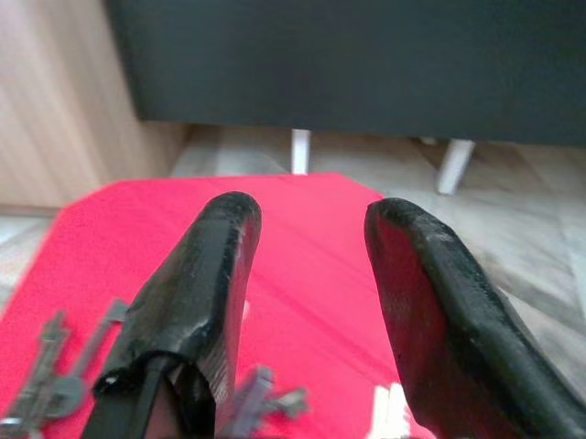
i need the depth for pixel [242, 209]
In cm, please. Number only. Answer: 8.0
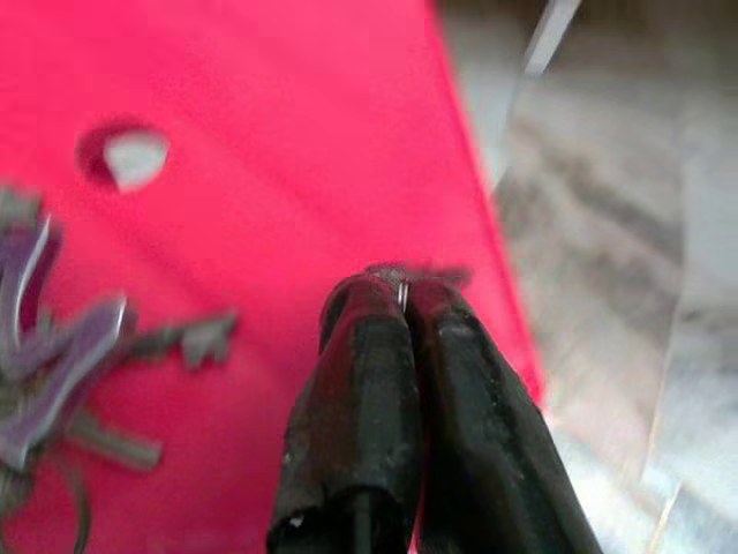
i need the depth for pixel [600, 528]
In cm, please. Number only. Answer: 52.0
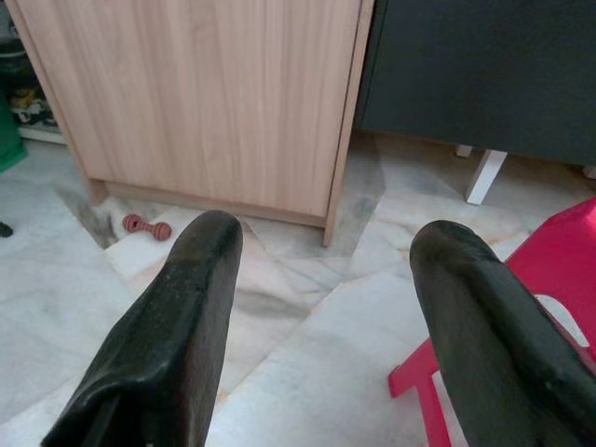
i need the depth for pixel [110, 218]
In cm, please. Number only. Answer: 86.3
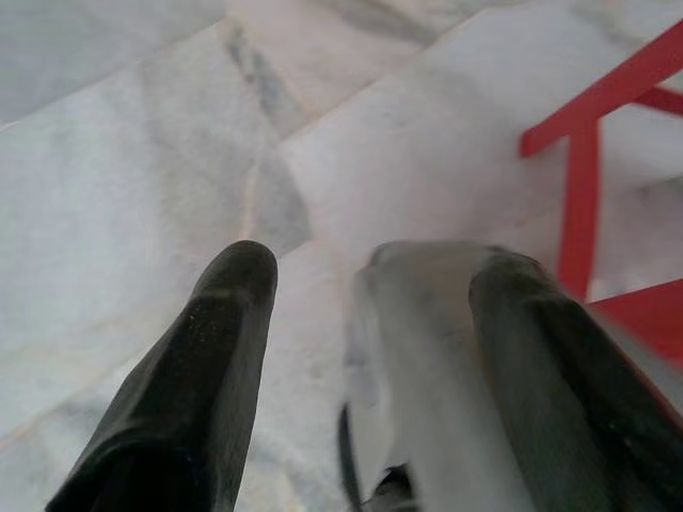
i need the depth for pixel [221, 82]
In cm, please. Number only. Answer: 55.4
